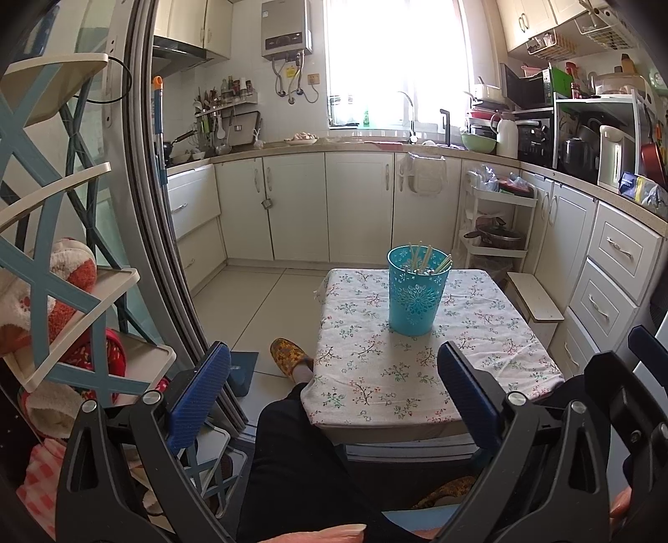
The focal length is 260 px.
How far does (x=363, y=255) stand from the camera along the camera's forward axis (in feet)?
4.976

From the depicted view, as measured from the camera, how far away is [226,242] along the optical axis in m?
1.642

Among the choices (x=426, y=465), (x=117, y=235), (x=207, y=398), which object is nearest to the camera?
(x=207, y=398)

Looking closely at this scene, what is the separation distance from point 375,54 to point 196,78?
1.410 m

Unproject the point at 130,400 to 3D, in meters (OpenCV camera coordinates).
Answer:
(-0.302, 0.194, 0.258)

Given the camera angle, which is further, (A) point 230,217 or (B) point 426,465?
(A) point 230,217

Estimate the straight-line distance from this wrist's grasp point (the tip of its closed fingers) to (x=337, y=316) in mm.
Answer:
450

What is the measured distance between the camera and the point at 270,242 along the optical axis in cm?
159.2

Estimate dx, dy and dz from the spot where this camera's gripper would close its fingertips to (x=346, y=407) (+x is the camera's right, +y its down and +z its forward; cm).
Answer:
(2.3, 18.0, 23.5)

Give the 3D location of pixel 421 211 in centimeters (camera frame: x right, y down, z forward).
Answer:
(48.4, -32.4, 131.1)

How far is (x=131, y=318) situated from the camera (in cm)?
35.5

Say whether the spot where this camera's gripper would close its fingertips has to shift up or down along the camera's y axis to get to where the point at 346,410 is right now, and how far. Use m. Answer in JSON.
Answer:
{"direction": "down", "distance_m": 0.182}

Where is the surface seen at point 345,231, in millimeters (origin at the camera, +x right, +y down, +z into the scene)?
(75, -231, 1464)

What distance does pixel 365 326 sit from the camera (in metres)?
0.546

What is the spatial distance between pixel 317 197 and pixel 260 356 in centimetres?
88.9

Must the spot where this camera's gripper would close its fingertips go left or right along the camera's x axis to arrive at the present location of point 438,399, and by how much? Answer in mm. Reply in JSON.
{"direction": "right", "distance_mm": 176}

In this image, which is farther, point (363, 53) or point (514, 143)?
point (363, 53)

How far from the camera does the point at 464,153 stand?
1.114 m

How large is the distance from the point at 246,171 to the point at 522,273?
5.261 feet

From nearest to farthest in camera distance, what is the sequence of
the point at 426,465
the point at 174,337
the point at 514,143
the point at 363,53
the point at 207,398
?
1. the point at 207,398
2. the point at 174,337
3. the point at 426,465
4. the point at 514,143
5. the point at 363,53

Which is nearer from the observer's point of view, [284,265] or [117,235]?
[117,235]

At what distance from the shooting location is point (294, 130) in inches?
67.06

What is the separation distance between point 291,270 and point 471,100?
174.5 cm

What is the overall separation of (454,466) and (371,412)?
52.7cm

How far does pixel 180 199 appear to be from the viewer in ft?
3.702

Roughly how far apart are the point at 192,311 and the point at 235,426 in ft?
1.470

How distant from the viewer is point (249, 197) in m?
1.455
